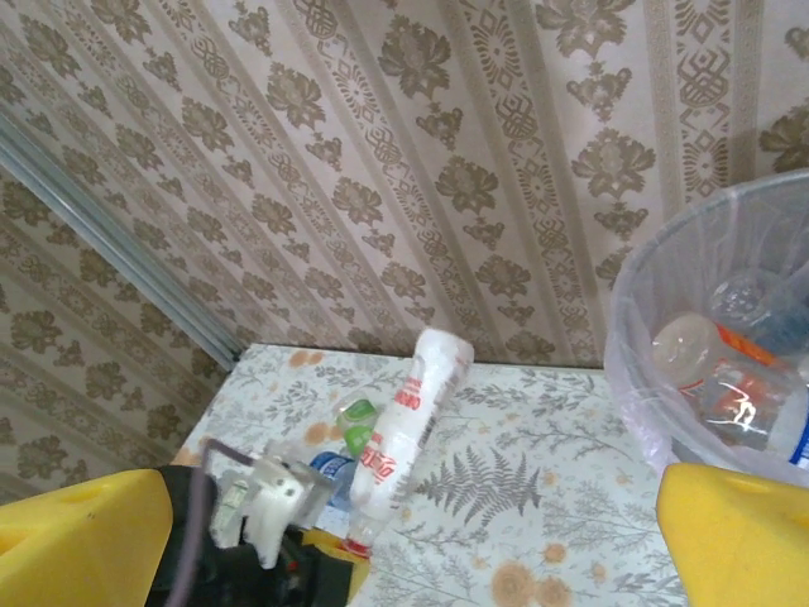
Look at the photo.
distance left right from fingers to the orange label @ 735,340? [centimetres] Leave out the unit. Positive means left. -23.7
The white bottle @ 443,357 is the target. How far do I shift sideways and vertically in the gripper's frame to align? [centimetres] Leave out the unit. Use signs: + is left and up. [-3.5, -17.9]
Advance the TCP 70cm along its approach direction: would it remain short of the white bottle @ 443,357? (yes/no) no
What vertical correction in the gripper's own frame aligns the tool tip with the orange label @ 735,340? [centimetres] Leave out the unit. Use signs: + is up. -10.2
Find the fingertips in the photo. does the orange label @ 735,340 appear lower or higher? higher
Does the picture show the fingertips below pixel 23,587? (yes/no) no
